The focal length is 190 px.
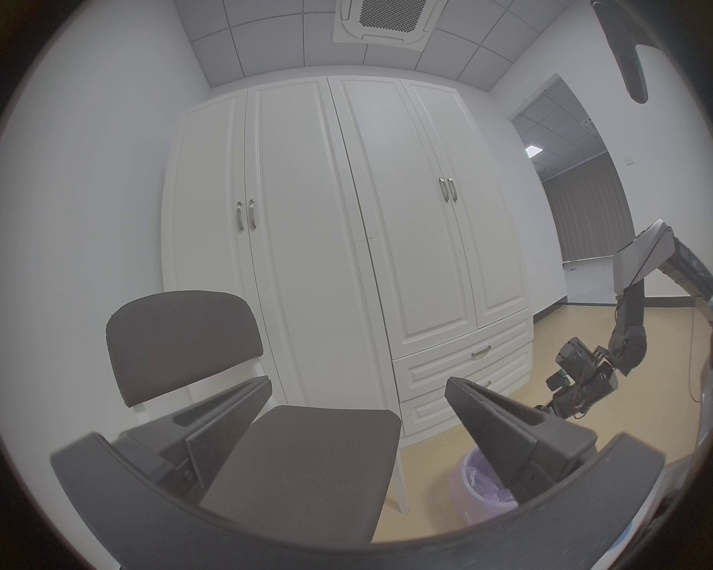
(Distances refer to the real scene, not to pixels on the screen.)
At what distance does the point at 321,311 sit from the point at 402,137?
80.3cm

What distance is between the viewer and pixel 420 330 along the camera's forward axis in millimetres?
683

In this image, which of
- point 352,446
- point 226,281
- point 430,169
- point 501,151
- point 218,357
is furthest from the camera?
point 501,151

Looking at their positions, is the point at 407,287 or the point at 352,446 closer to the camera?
the point at 352,446

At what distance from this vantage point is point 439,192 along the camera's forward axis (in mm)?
713

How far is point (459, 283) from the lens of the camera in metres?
0.714

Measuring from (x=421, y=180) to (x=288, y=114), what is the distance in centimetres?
64.2

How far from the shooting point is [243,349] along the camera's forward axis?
17.98 inches

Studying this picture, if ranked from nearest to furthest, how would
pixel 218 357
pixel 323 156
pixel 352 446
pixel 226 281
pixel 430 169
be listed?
pixel 352 446 < pixel 218 357 < pixel 226 281 < pixel 323 156 < pixel 430 169

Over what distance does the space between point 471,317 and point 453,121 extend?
0.995 meters

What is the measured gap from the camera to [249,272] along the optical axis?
0.598 metres

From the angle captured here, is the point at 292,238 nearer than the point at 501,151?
Yes

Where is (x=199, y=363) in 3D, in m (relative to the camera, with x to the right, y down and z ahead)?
(-0.346, 0.171, 0.332)

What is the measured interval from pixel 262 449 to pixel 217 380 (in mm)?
408

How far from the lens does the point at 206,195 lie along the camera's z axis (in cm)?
57.7

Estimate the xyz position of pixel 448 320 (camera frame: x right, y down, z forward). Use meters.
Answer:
(0.361, 0.134, 0.703)

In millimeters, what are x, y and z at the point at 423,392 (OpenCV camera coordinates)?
(265, 421, 677)

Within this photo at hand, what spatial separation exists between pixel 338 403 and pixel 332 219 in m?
0.657

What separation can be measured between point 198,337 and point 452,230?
90.1cm

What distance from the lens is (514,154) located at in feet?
4.957

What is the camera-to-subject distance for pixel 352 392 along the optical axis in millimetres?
639

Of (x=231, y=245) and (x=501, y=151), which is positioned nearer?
(x=231, y=245)

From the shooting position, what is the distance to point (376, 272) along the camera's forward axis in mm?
662
